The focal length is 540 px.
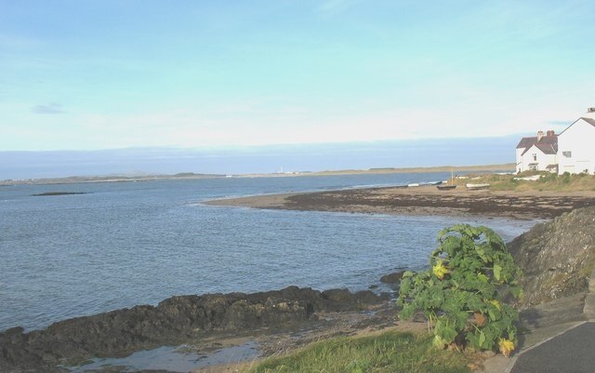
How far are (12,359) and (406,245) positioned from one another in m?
20.6

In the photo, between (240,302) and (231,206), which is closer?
(240,302)

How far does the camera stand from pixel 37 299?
60.6 ft

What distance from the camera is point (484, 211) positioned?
43.5 meters

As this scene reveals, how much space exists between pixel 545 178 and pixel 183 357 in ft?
180

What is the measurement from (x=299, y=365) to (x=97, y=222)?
47705mm

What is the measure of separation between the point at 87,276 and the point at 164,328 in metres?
10.4

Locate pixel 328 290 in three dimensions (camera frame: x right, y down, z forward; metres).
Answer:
(1.00, 3.35, 17.31)

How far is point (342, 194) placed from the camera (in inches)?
3120

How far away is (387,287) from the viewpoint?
18531mm

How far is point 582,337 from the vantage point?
7.96m

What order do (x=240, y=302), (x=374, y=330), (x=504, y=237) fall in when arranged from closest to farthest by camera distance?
(x=374, y=330), (x=240, y=302), (x=504, y=237)

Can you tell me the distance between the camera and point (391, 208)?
52.2 m

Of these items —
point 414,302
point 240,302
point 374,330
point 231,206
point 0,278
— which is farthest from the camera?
point 231,206

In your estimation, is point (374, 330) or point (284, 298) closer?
point (374, 330)

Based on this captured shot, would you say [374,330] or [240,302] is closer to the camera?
[374,330]

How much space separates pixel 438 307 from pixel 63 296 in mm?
15667

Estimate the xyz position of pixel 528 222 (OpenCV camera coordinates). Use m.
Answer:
(15.17, 2.38, 35.31)

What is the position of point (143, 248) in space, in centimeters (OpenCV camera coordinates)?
(-910, 368, 3181)

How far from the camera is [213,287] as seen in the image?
1981 centimetres

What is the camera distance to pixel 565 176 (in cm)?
5497

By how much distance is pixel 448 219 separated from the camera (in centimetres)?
4109

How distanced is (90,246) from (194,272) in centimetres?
1311
